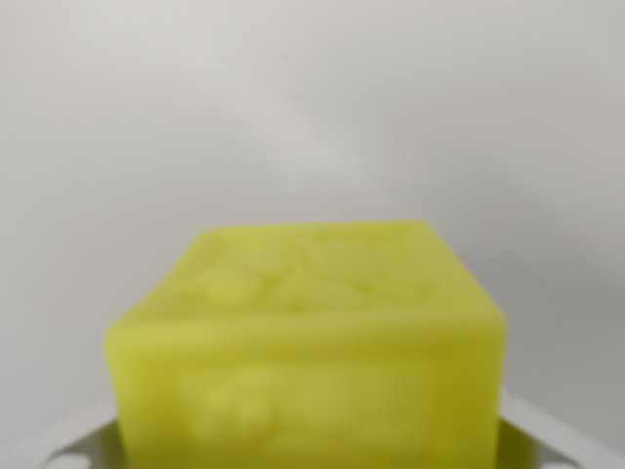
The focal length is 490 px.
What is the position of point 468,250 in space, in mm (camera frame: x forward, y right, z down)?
(219, 65, 6)

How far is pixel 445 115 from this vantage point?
20.5 centimetres

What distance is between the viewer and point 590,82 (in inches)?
7.88

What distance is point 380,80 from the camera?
0.203 metres

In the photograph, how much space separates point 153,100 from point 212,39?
0.035 meters

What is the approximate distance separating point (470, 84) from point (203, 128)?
112 millimetres

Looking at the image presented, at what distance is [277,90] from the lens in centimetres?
20.5

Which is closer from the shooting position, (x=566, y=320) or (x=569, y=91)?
(x=569, y=91)

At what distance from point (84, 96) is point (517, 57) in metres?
0.177

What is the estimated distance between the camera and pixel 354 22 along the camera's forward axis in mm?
197

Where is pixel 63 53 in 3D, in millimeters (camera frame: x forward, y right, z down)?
(203, -104, -74)

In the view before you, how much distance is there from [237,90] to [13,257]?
12.7 centimetres

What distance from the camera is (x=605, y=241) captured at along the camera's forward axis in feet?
0.709

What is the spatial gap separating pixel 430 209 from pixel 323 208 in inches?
1.82

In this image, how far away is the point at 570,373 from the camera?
232mm

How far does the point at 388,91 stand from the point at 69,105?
0.133m

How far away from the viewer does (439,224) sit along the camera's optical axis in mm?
217

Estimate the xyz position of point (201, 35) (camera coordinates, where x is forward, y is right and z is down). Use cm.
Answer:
(20.0, -4.8, -8.1)

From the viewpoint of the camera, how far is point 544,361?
9.09 inches

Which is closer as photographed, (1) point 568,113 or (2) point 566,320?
(1) point 568,113

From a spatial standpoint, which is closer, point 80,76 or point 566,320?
point 80,76
